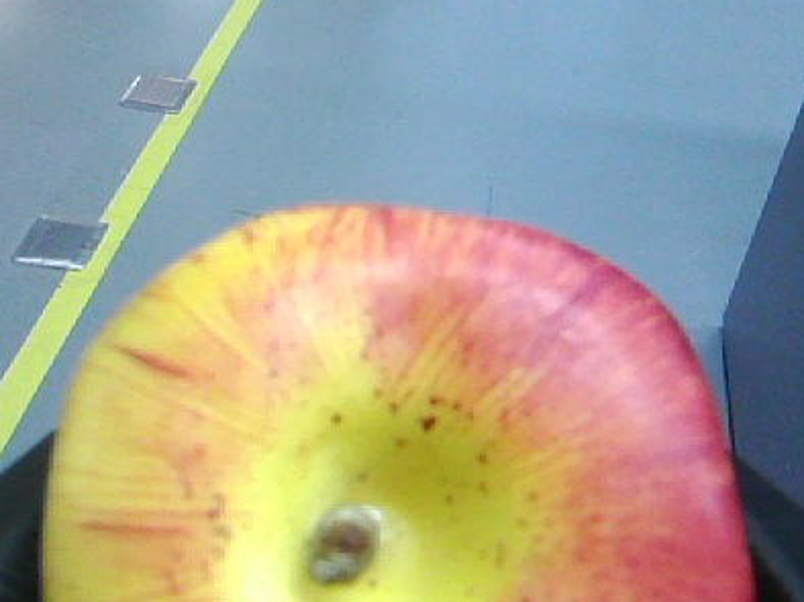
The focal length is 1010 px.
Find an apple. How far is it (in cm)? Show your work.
Location: (394, 484)
Edge pixels: (49, 481), (733, 481)
Size in pixels = 733 - 49 = 684 px
Real size ≈ 6.0 cm
Distance = focal length × real size / size in pixels = 1010 × 6.0 / 684 = 8.9 cm
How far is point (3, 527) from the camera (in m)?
0.09
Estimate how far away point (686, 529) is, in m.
0.09
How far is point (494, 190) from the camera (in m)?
1.78
